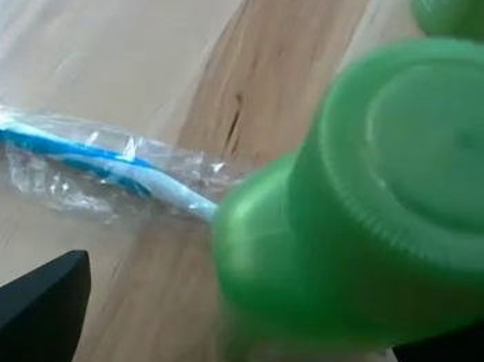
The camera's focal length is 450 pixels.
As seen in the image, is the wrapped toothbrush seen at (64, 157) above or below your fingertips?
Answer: In the image, the wrapped toothbrush seen at (64, 157) is above the fingertips.
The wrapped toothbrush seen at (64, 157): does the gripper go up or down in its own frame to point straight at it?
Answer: Move the gripper up.
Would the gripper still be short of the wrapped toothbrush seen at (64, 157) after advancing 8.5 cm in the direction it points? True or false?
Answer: False.
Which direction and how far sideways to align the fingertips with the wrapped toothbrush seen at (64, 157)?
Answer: Looks like 2.0 in left.
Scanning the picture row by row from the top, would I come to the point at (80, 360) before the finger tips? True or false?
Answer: False.
